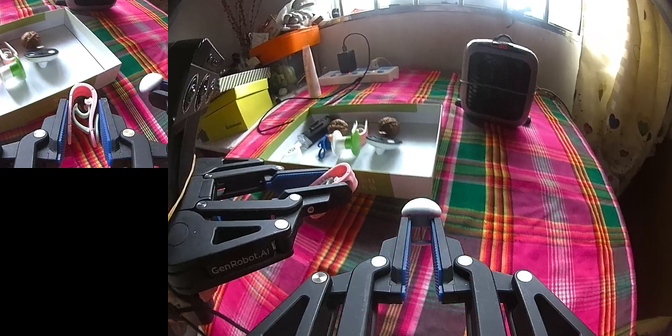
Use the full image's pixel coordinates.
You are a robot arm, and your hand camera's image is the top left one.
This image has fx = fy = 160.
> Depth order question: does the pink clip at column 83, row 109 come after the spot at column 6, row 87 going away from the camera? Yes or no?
no
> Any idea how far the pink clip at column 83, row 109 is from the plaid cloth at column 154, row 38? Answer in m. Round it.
0.23
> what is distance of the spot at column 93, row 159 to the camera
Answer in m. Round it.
0.15
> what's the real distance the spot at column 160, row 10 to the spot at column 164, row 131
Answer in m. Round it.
0.35
